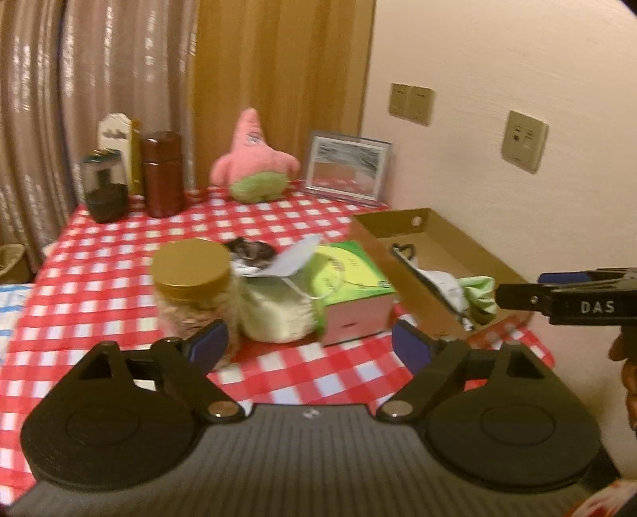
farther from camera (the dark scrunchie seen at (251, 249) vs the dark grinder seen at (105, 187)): The dark grinder
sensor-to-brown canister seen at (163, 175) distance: 23.8 inches
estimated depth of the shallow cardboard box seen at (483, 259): 19.4 inches
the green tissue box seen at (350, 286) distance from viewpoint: 14.4 inches
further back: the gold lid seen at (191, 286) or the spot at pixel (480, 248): The spot at pixel (480, 248)
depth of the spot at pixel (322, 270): 15.4 inches
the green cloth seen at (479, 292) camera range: 16.0 inches
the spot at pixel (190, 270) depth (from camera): 11.4 inches
